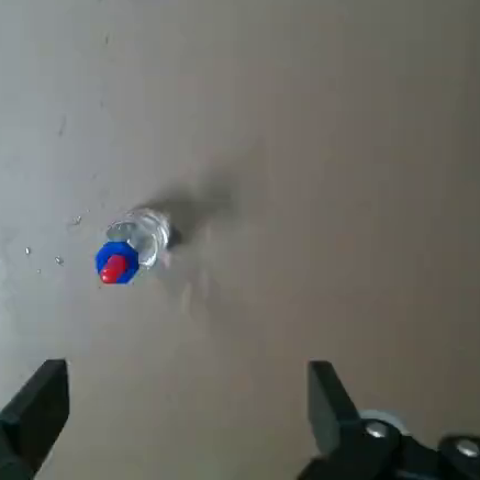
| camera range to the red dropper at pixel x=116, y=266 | 13.3 inches. |
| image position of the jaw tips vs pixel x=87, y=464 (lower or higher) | Higher. |
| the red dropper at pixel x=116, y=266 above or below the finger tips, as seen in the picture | Above. |
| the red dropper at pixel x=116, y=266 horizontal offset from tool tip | Left by 2.7 inches. |
